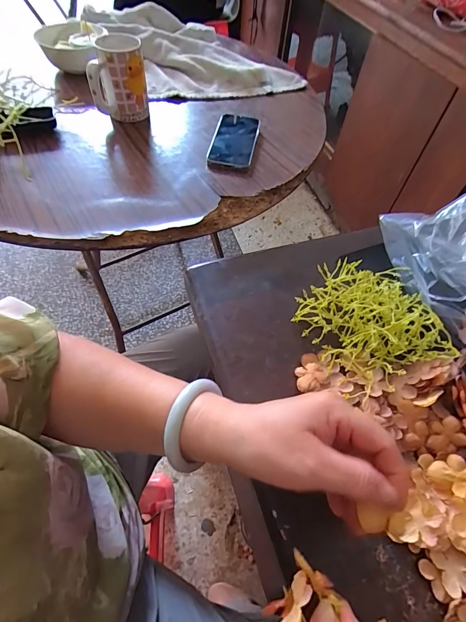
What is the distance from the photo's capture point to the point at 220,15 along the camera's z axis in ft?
6.708

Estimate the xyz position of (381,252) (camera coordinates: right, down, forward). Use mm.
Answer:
(201, -79, 451)

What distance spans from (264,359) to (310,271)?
13.0 cm

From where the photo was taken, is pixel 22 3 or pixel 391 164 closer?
pixel 391 164

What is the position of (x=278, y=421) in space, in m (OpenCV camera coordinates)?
(0.030, 0.074, 0.223)

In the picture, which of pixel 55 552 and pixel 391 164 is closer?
pixel 55 552

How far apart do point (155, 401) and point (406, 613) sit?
9.38 inches

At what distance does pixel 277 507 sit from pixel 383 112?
1.347 m

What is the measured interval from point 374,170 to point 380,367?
4.159 ft

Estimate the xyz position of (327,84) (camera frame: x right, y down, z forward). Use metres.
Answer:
(0.677, -1.625, 2.395)

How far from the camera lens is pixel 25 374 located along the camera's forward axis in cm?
26.9

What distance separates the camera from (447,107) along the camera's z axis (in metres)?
0.950

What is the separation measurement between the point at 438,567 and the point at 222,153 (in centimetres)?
62.7

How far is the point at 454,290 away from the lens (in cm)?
38.2

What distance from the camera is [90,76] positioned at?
59.9 centimetres

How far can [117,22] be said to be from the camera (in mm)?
914

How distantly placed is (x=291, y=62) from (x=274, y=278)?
241.3cm

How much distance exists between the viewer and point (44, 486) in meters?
0.244

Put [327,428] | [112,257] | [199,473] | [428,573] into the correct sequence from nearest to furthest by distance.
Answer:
1. [327,428]
2. [428,573]
3. [199,473]
4. [112,257]

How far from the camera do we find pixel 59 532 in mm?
266

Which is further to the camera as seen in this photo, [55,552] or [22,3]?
[22,3]

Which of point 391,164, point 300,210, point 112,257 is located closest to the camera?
point 391,164

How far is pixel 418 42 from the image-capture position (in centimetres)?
98.8
